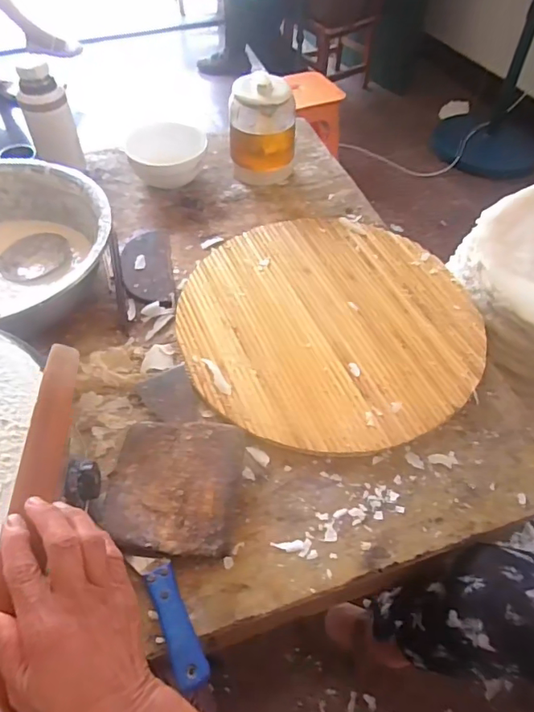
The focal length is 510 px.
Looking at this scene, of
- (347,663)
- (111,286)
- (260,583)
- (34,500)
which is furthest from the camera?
(347,663)

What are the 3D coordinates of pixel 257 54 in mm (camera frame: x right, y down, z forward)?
(-39, -1287, 2178)

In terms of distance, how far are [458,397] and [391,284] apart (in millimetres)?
219

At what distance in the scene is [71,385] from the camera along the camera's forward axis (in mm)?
435

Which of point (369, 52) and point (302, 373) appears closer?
point (302, 373)

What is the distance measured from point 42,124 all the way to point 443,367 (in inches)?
31.56

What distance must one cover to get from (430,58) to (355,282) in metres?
1.754

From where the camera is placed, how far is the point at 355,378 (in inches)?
26.89

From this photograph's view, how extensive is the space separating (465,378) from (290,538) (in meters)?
0.314

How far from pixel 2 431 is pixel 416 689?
81.5 cm

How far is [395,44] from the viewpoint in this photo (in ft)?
6.805

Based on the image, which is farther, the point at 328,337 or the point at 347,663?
the point at 347,663

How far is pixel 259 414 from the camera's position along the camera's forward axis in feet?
2.147

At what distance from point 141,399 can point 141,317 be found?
14.9cm

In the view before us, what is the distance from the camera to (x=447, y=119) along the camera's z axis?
211.1cm

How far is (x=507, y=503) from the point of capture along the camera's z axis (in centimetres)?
59.4

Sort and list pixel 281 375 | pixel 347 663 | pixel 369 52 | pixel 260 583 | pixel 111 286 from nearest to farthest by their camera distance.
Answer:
pixel 260 583 < pixel 281 375 < pixel 111 286 < pixel 347 663 < pixel 369 52

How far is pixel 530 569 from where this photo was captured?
0.549 m

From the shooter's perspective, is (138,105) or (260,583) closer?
(260,583)

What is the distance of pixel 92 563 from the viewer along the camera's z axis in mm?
343

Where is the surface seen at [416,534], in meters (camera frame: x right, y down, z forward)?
(0.168, 0.200, 0.572)

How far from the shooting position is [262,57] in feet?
7.136

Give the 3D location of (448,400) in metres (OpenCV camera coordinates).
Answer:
(0.236, 0.058, 0.665)
